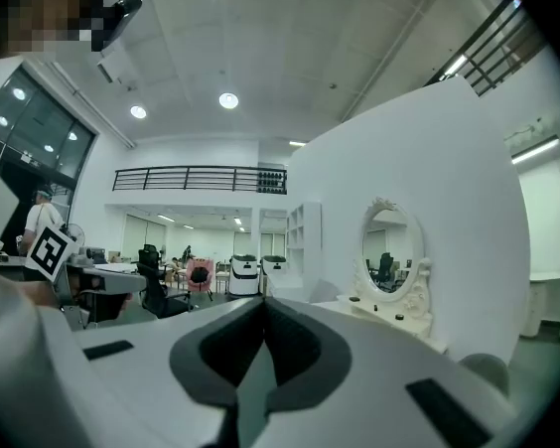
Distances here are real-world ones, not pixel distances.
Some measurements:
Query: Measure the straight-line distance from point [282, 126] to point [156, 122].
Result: 4.22 metres.
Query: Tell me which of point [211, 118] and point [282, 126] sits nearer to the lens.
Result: Point [211, 118].
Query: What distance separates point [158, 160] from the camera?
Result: 3.71 metres.
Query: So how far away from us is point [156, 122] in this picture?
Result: 3.37 metres.
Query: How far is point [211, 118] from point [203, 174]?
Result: 1.87 metres.
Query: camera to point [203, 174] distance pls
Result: 3.80 metres.
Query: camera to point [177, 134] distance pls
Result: 3.87 metres.
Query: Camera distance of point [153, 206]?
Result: 3.45 metres.
